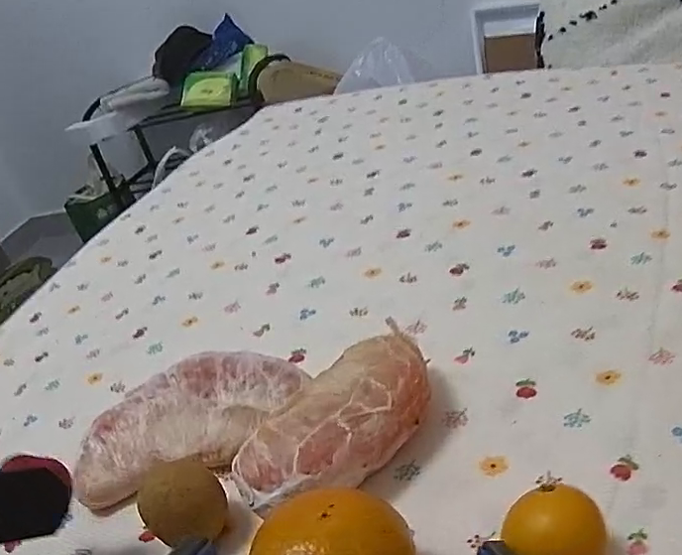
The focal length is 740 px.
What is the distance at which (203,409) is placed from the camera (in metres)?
0.24

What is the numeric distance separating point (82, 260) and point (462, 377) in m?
0.27

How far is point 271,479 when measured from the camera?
0.20m

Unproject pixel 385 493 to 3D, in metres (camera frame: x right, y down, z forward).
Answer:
(0.012, 0.061, 0.202)

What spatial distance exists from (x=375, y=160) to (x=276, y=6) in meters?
1.60

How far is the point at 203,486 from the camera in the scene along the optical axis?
200 mm

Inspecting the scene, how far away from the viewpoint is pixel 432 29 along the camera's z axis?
174.0cm

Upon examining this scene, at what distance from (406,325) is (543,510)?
12.2 cm

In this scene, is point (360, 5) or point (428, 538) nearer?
point (428, 538)

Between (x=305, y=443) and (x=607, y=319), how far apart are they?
0.368 ft

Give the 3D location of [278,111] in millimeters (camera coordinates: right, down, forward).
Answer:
(-48, -128, 560)

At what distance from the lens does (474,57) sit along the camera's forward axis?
1.72 meters

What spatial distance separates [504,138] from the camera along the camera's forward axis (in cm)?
39.8

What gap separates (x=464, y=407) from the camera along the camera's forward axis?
22.3 cm

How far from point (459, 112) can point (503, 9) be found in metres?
1.33

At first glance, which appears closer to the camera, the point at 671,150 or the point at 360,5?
the point at 671,150

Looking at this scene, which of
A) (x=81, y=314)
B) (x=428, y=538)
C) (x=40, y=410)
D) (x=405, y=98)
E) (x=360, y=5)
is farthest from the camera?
(x=360, y=5)

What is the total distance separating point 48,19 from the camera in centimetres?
216.6

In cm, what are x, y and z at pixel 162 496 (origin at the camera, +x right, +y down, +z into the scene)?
(-5.1, 6.1, 19.8)

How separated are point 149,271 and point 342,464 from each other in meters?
0.22

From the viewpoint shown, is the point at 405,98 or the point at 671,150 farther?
the point at 405,98

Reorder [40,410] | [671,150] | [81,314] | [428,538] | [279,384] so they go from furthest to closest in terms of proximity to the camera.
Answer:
[81,314], [671,150], [40,410], [279,384], [428,538]

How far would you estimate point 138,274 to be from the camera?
1.250 ft
